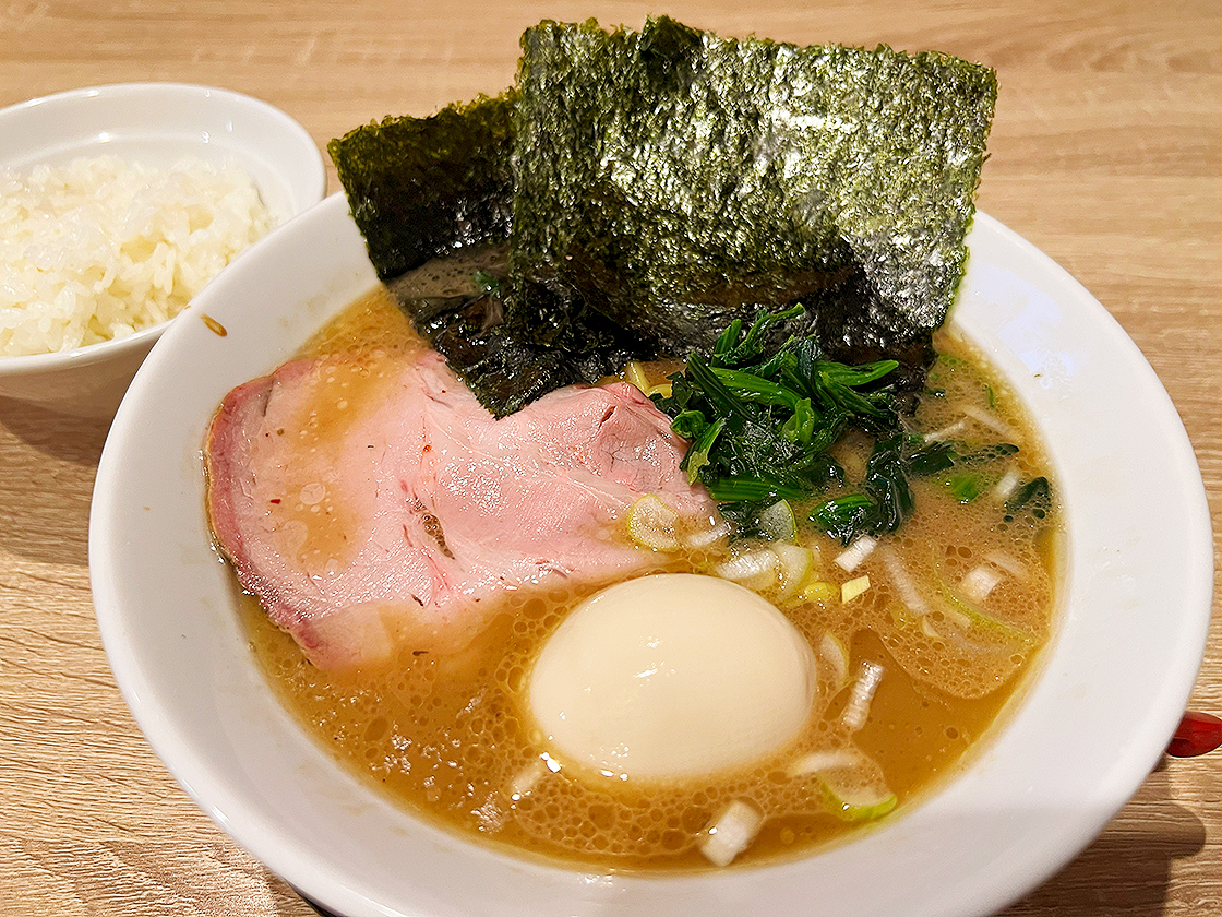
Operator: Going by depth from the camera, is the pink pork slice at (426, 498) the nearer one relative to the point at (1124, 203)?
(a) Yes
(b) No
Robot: (a) Yes
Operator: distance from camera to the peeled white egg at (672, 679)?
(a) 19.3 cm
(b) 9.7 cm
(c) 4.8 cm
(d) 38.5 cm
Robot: (a) 19.3 cm
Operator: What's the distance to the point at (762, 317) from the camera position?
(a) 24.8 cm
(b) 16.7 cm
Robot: (a) 24.8 cm
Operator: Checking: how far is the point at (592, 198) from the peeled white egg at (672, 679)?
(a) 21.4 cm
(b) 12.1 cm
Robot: (b) 12.1 cm
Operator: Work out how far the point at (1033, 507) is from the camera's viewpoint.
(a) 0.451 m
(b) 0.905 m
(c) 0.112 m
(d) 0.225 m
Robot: (d) 0.225 m
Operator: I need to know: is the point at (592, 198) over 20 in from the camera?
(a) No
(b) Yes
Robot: (a) No
